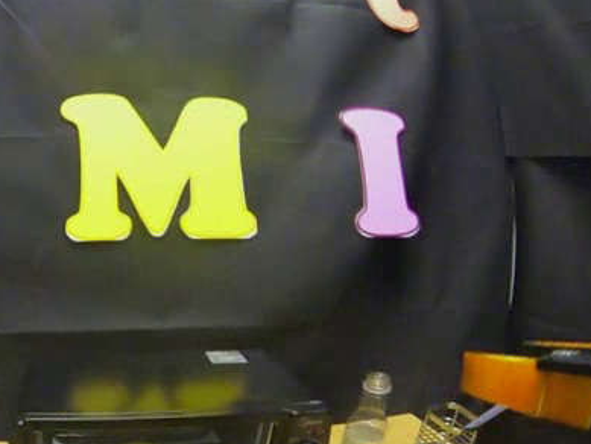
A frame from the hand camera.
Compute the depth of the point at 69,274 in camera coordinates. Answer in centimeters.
I'd say 67.1cm.

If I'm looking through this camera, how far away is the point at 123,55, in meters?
Maybe 0.755m.

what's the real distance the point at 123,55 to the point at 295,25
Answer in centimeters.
I'd say 36.4cm.

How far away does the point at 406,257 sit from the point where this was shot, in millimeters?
Maybe 972mm.

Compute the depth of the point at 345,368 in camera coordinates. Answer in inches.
35.4in from the camera.

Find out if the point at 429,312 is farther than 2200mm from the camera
No

